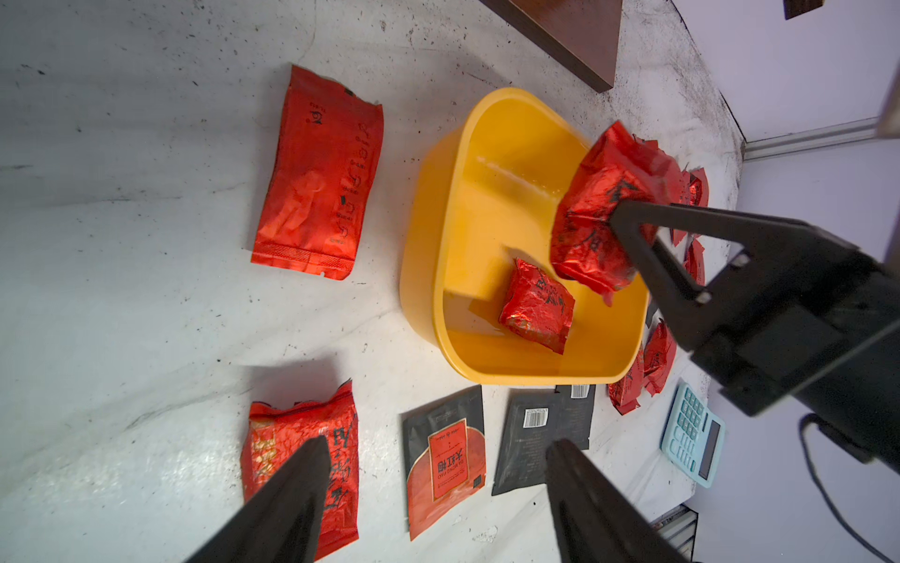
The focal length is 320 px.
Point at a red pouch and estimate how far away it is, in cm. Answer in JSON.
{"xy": [333, 127], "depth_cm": 17.2}
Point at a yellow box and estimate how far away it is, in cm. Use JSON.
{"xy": [495, 177], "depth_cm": 26.0}
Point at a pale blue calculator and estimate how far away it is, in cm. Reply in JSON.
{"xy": [695, 429], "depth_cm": 55.2}
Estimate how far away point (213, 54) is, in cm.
15.4
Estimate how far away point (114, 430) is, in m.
0.142
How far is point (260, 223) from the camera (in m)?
0.162
